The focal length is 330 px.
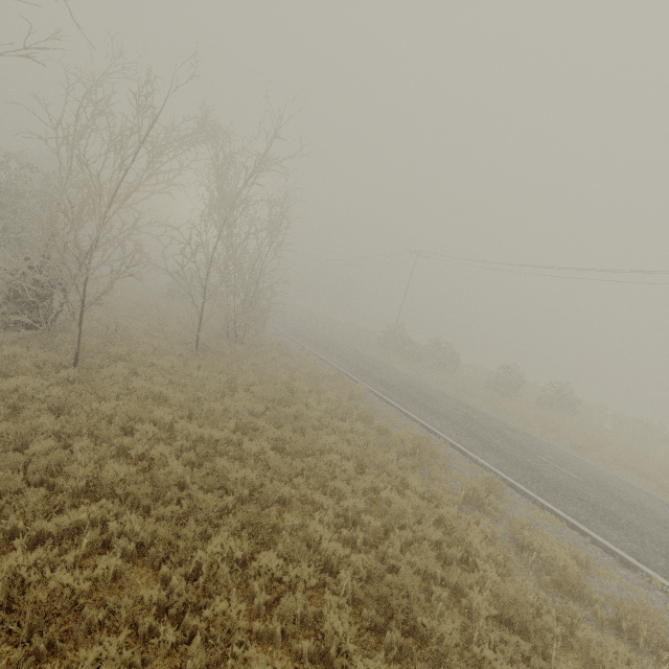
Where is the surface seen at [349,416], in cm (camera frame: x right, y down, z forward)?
(64, 346, 1410)

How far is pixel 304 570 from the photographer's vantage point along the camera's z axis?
573 centimetres

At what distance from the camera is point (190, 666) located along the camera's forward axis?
3.90 m

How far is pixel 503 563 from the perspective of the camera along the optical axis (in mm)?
7035

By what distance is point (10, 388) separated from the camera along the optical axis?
886 cm

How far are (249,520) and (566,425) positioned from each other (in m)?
23.7

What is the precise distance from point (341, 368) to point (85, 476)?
16.8 meters

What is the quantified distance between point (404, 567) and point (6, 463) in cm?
777

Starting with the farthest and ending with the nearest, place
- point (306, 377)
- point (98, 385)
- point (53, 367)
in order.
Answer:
1. point (306, 377)
2. point (53, 367)
3. point (98, 385)

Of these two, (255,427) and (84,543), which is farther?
(255,427)

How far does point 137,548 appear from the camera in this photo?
17.9 feet

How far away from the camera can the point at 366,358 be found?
28969 mm

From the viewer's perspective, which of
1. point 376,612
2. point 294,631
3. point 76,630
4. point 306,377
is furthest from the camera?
point 306,377

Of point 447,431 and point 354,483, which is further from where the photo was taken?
point 447,431

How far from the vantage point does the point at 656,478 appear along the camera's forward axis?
15.8 metres

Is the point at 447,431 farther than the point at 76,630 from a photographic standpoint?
Yes

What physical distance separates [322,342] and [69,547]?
26.7 m

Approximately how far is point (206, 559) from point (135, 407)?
5203 millimetres

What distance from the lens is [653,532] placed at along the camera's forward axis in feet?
32.1

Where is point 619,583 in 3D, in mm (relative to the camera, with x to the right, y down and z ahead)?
(6383, 5587, 7496)

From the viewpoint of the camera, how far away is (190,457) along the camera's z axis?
798 cm

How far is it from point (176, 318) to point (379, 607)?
24.1 meters

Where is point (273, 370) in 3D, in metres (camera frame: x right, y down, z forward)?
(-3.32, 1.96, 18.14)
